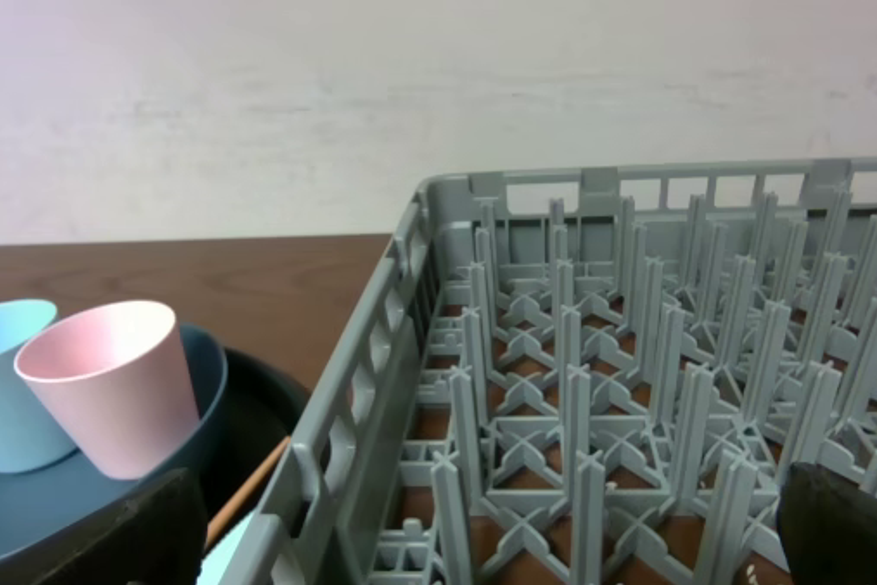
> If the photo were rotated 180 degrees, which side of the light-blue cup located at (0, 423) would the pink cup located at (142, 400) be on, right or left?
left
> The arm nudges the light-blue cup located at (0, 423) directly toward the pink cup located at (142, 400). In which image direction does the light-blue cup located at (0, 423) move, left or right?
right
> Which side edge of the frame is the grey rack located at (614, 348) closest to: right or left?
right
